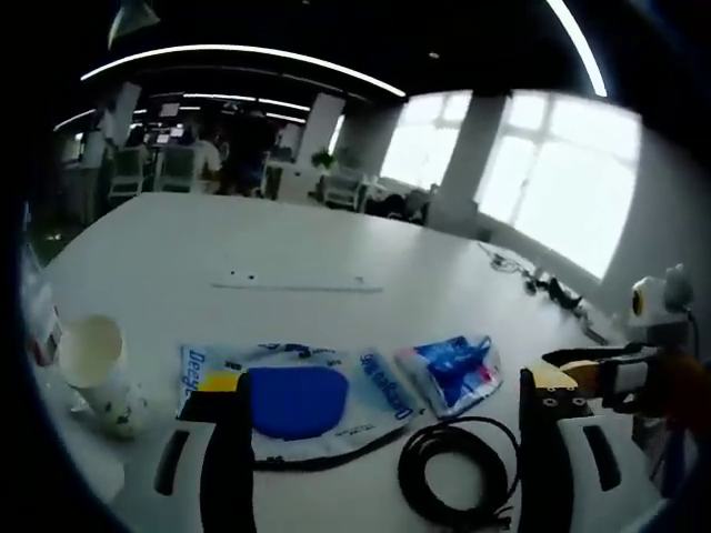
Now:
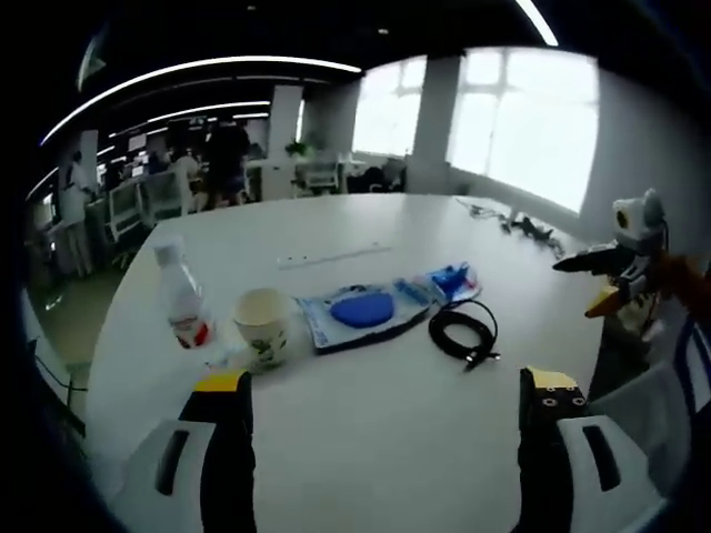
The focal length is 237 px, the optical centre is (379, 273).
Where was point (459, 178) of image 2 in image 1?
[483, 222]
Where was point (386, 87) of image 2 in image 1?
[426, 116]
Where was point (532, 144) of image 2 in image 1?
[565, 200]
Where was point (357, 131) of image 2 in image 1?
[388, 156]
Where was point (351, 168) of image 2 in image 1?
[374, 191]
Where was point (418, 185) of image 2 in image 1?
[439, 223]
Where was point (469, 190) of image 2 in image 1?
[491, 237]
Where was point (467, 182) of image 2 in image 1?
[490, 228]
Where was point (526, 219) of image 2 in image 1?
[553, 280]
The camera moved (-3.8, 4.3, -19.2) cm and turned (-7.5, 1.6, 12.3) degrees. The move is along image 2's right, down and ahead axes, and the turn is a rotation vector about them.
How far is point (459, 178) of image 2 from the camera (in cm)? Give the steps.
In image 1: (483, 222)
Lens distortion: too large to triangulate
Estimated depth ~ 258.1 cm
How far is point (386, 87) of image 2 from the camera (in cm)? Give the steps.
In image 1: (426, 116)
Lens distortion: too large to triangulate
Estimated depth ~ 305.8 cm
